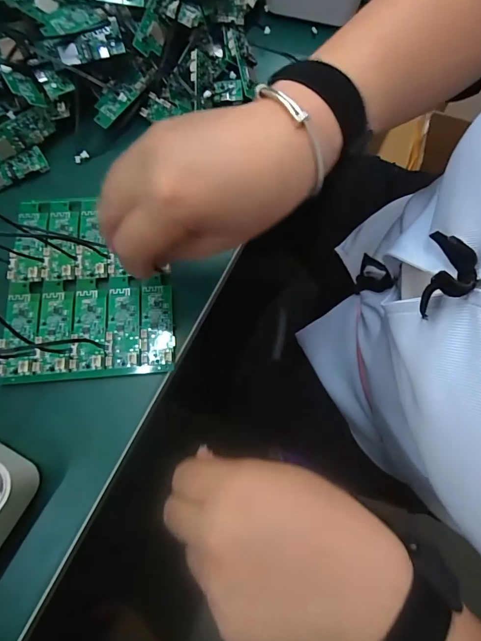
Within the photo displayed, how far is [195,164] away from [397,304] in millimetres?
148

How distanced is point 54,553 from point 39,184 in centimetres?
27.6

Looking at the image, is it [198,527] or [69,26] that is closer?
[198,527]

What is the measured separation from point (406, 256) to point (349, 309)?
0.14 m

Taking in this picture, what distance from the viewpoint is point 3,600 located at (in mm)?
235

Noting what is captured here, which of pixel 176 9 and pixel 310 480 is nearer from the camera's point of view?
pixel 310 480

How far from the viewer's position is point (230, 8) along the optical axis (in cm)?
35.2

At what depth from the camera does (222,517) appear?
19.7 cm

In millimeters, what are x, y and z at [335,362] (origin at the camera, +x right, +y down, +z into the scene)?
(99, 42, 396)

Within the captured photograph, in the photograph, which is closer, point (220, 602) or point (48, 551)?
point (220, 602)

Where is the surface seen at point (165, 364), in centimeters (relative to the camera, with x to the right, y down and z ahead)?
(-5.3, 3.0, 27.3)

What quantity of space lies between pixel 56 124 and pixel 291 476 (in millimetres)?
337

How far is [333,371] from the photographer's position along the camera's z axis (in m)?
0.40

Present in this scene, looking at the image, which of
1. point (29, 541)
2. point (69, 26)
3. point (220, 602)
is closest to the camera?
point (220, 602)

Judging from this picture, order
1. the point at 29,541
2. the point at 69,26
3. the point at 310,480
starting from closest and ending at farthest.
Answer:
the point at 310,480 < the point at 29,541 < the point at 69,26

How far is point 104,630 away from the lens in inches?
30.99

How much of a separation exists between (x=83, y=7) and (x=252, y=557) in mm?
396

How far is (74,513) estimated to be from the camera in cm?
25.1

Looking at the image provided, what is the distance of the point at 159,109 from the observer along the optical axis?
0.33 meters

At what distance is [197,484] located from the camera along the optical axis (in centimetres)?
21.7

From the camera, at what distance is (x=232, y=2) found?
1.146 feet

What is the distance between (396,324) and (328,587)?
5.65 inches

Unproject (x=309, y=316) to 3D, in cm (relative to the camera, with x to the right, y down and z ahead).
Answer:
(8.3, -0.6, 45.6)
